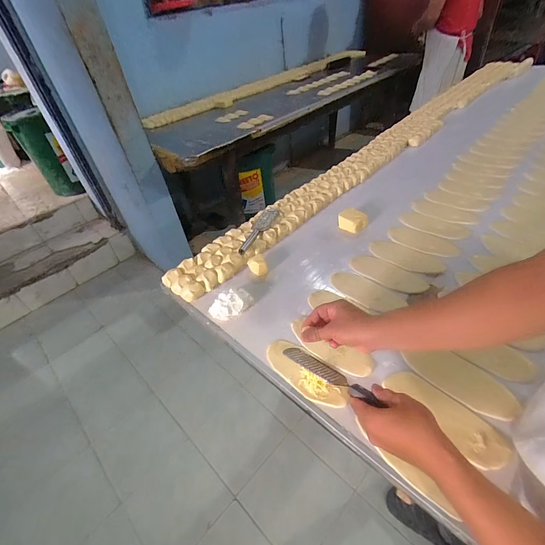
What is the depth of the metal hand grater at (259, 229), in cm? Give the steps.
Edges: (238, 250), (279, 209)
True size ≈ 16.7 cm
Apparent size = √((279 - 238)² + (250 - 209)²) = 58 px
Focal length ≈ 300 px
Depth = focal length × true size / apparent size = 300 × 16.7 / 58 = 86.4 cm
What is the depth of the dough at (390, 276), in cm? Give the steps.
Edges: (351, 260), (426, 290)
True size ≈ 19.4 cm
Apparent size = √((426 - 351)² + (290 - 260)²) = 81 px
Depth = focal length × true size / apparent size = 300 × 19.4 / 81 = 71.9 cm
